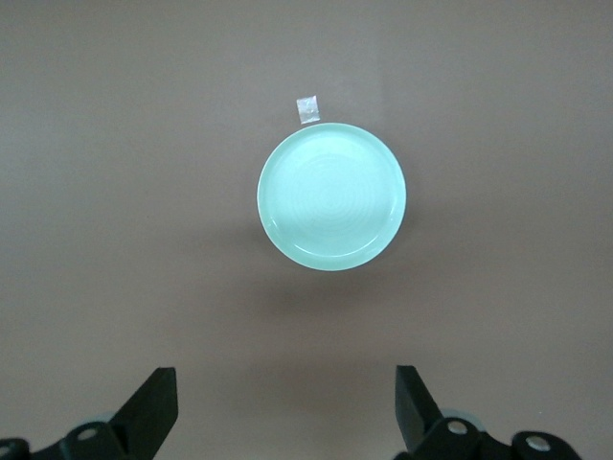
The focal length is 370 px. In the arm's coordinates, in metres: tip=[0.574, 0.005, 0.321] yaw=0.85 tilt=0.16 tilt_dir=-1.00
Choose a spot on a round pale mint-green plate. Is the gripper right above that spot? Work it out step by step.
Round pale mint-green plate: pixel (330, 187)
Where the gripper would land: (312, 222)
Offset right in the image ≈ 0.023 m
Offset up in the image ≈ 0.045 m
Image right, in the arm's axes = (cos(yaw), sin(yaw)) = (cos(0.85), sin(0.85)) = (0.660, 0.751)
Image up, in the arm's axes = (-sin(yaw), cos(yaw)) = (-0.751, 0.660)
Move = offset right × image right + offset up × image up = 0.023 × (0.660, 0.751) + 0.045 × (-0.751, 0.660) = (-0.019, 0.047) m
Target = tip + move = (0.574, 0.005) + (-0.019, 0.047) = (0.555, 0.052) m
Length of the move = √((-0.019)² + 0.047²) = 0.051 m
Lined up (within 0.02 m)? 0.051 ≥ 0.02, so no
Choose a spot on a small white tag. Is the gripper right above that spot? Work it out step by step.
Small white tag: pixel (307, 104)
Where the gripper would land: (312, 222)
Offset right in the image ≈ -0.003 m
Offset up in the image ≈ 0.144 m
Image right, in the arm's axes = (cos(yaw), sin(yaw)) = (cos(0.85), sin(0.85)) = (0.660, 0.751)
Image up, in the arm's axes = (-sin(yaw), cos(yaw)) = (-0.751, 0.660)
Move = offset right × image right + offset up × image up = -0.003 × (0.660, 0.751) + 0.144 × (-0.751, 0.660) = (-0.110, 0.093) m
Target = tip + move = (0.574, 0.005) + (-0.110, 0.093) = (0.464, 0.098) m
Length of the move = √((-0.110)² + 0.093²) = 0.144 m
Lined up (within 0.02 m)? 0.144 ≥ 0.02, so no
